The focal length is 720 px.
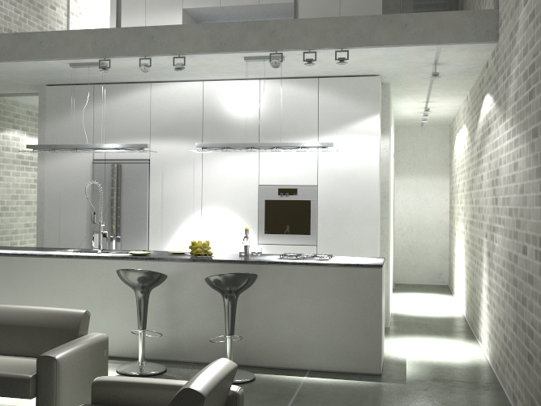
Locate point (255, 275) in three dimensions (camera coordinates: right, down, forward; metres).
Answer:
(-0.13, 0.61, 6.09)

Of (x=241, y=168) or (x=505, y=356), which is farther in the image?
(x=241, y=168)

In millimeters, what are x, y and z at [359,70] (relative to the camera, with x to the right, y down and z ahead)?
(994, -1479, 8087)

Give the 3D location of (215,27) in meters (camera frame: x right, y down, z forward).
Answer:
(-0.55, -1.74, 7.10)

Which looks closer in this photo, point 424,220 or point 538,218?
point 538,218

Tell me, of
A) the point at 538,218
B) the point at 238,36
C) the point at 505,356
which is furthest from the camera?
the point at 238,36

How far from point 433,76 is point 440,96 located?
8.13ft

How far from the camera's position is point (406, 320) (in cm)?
951

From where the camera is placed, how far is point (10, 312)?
17.3 feet

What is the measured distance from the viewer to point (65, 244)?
9.01 metres

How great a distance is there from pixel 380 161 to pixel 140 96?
10.0ft

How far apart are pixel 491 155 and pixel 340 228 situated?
201cm

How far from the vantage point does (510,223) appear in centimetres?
581

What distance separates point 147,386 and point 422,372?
11.4ft

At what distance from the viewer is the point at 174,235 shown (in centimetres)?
874

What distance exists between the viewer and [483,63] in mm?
7660

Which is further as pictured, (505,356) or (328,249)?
(328,249)

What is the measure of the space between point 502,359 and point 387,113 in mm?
3662

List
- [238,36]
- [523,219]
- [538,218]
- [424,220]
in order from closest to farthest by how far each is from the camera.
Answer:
[538,218], [523,219], [238,36], [424,220]

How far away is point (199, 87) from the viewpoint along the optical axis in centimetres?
869

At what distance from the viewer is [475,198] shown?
28.4 feet

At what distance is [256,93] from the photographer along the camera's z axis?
8.56m

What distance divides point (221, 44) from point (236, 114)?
1596 millimetres
